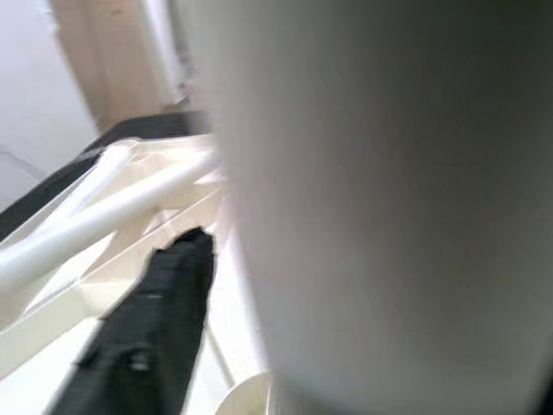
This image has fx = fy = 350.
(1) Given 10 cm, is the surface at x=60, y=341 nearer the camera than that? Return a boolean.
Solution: false
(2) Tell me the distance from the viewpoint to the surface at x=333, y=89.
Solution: about 5.6 cm
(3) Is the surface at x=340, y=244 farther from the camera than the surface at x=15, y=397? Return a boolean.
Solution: false
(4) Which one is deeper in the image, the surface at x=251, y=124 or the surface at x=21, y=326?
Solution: the surface at x=21, y=326
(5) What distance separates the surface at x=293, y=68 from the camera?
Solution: about 5.6 cm
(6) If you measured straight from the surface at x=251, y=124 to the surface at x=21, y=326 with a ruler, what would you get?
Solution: about 27.5 cm
